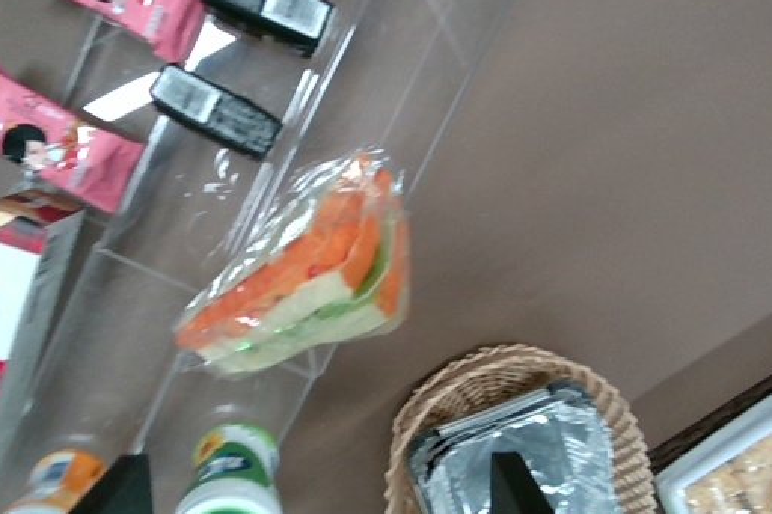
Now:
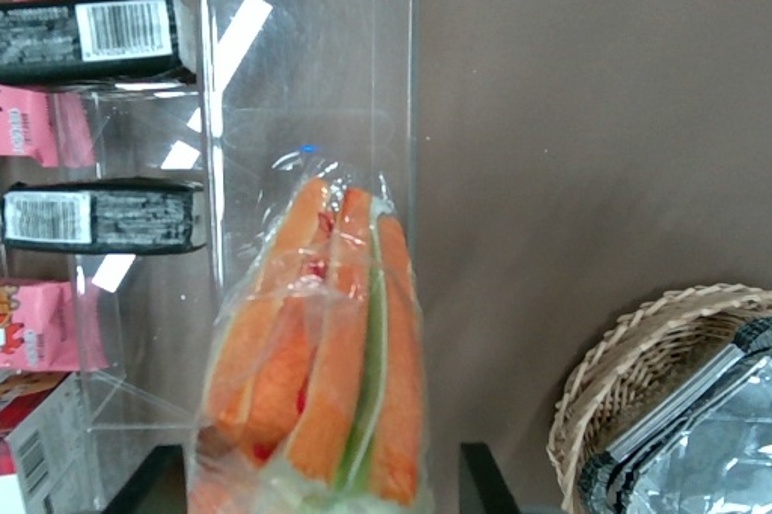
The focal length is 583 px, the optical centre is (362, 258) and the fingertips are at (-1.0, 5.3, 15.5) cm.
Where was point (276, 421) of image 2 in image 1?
[337, 254]
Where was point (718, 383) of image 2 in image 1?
[525, 409]
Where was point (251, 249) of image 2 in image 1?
[301, 183]
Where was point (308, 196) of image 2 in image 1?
[361, 159]
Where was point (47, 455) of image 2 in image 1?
[52, 257]
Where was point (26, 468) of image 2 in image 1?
[44, 255]
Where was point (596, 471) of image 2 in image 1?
[424, 439]
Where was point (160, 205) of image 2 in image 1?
[260, 122]
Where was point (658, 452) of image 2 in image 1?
[471, 438]
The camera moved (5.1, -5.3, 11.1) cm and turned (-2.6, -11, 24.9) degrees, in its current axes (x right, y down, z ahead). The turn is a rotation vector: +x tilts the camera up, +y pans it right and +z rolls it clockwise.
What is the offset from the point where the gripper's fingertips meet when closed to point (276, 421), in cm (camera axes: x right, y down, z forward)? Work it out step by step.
Same point in image 1: (337, 254)
Lens distortion: small
Without the rotation = (337, 254) rotated by (2.6, 11, -24.9) degrees = (441, 215)
Disparity in y = 215 - 421 = -206 px
Pixels from centre = 215 - 258 = -43 px
Depth = (focal length * move down - pixels from centre * move ahead) / disparity = (583 * (-5.3) - (-43) * 11.1) / (-206) = (-3089.9 - (-477.3)) / (-206) = -2612.6 / (-206) = 12.7 cm
Right of the camera = (x - centre x) * depth / focal length = (276 - 362) * 12.7 / 583 = -1.9 cm
Down from the camera = (y - centre y) * depth / focal length = (421 - 258) * 12.7 / 583 = 3.6 cm
Offset = (right, down, depth) - fingertips = (-1.9, 3.6, 12.7) - (-1.0, 5.3, 15.5) = (-0.9, -1.7, -2.8) cm
Between the fingers? no
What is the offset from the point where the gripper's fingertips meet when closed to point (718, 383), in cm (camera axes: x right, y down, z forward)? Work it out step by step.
Same point in image 1: (525, 409)
Lens distortion: small
Without the rotation = (525, 409) rotated by (2.6, 11, -24.9) degrees = (697, 280)
Disparity in y = 280 - 383 = -103 px
Pixels from centre = 280 - 258 = 22 px
Depth = (focal length * move down - pixels from centre * move ahead) / disparity = (583 * (-5.3) - 22 * 11.1) / (-103) = (-3089.9 - 244.2) / (-103) = -3334.1 / (-103) = 32.4 cm
Right of the camera ≈ 20.1 cm
Down from the camera ≈ 7.0 cm
Offset = (right, down, depth) - fingertips = (20.1, 7.0, 32.4) - (-1.0, 5.3, 15.5) = (21.1, 1.7, 16.9) cm
Between the fingers? no
